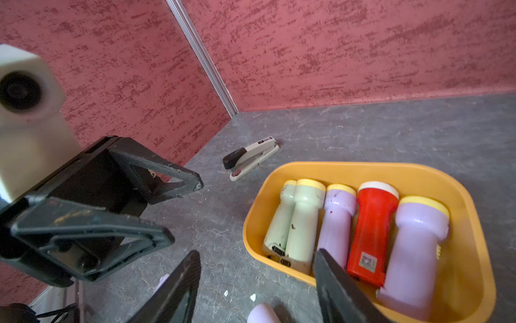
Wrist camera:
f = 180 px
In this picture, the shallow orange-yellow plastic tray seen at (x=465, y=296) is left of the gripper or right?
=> Right
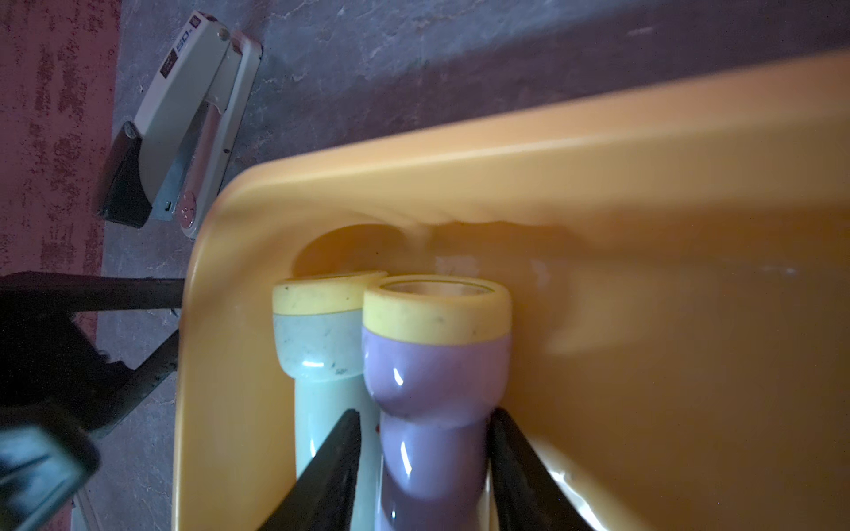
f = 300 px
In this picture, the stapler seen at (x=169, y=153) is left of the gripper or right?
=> Left
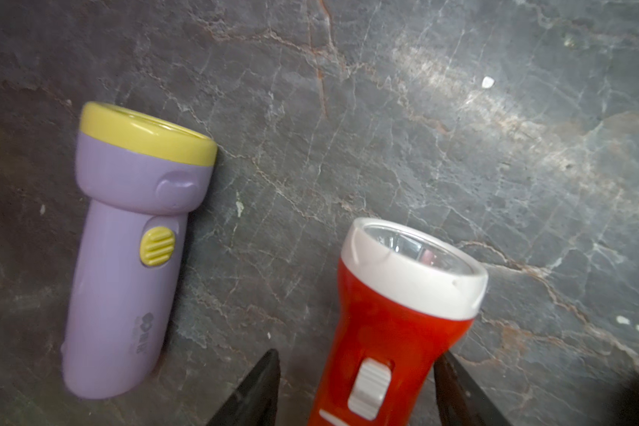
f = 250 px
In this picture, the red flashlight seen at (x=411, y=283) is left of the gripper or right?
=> Right
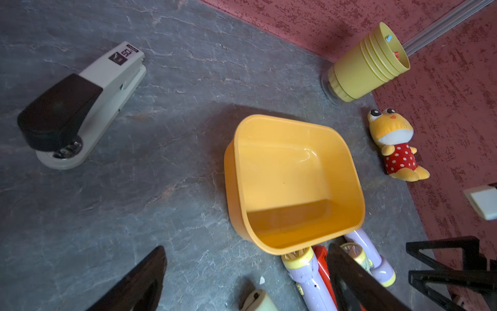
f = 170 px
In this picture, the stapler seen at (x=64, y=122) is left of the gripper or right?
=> Left
